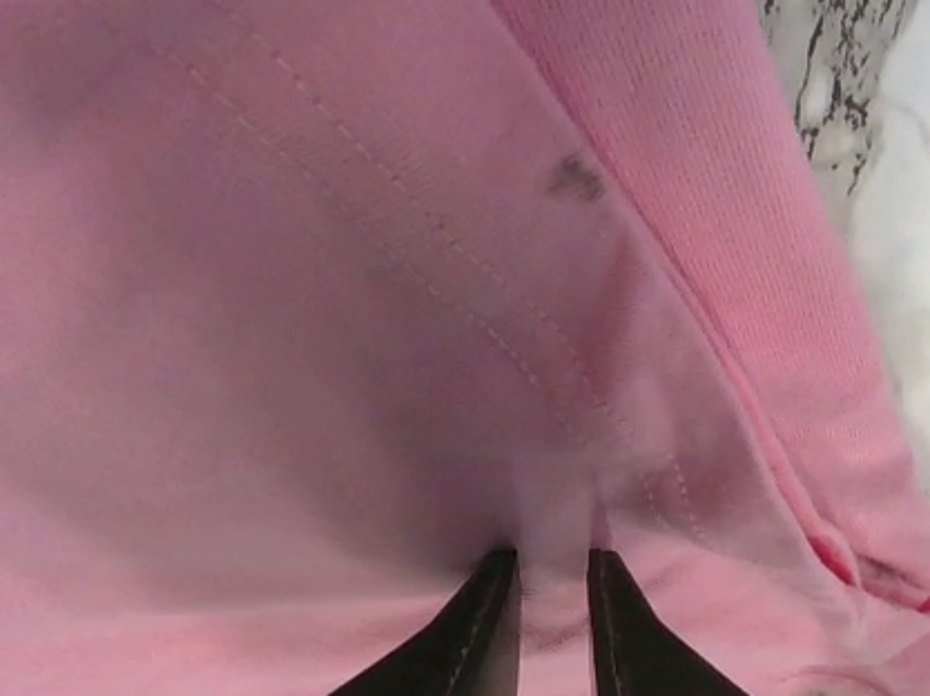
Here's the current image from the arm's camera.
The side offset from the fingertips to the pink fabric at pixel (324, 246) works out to 2.2 centimetres to the left.
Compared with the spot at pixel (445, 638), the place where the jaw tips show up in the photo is higher.
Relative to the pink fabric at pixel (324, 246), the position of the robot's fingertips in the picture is lower.
